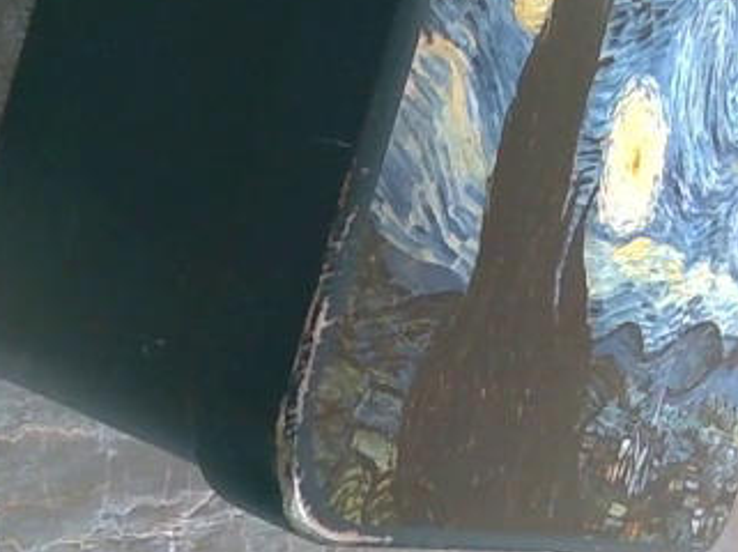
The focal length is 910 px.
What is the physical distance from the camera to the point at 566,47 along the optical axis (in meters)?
0.118

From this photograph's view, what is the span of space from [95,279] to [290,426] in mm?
39

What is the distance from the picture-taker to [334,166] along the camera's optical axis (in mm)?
91

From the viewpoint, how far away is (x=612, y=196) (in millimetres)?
137

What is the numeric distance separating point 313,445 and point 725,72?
111 mm

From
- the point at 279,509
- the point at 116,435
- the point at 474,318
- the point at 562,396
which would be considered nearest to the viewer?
the point at 279,509

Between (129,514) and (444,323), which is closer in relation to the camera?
(444,323)

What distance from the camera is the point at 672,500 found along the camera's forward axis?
18.5 centimetres

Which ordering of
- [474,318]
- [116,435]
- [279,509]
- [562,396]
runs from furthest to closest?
[116,435], [562,396], [474,318], [279,509]

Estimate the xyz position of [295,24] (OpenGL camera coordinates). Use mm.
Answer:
(-8, 27, -100)

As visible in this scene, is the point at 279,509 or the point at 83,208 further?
the point at 83,208

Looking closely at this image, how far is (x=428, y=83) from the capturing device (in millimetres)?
96

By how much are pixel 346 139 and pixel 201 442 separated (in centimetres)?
3.5

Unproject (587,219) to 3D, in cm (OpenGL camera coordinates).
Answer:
(3.0, 0.8, -13.1)

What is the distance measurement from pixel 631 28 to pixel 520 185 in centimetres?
3.3

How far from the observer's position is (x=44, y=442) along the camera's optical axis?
0.151m

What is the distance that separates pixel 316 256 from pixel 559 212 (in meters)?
0.047

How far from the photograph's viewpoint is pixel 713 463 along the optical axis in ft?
0.668

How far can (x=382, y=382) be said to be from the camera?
99mm

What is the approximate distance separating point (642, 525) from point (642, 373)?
0.035 m

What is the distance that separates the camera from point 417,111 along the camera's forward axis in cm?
9.5

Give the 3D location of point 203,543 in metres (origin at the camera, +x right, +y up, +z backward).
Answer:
(-0.035, -0.057, -0.186)

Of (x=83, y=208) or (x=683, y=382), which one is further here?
(x=683, y=382)
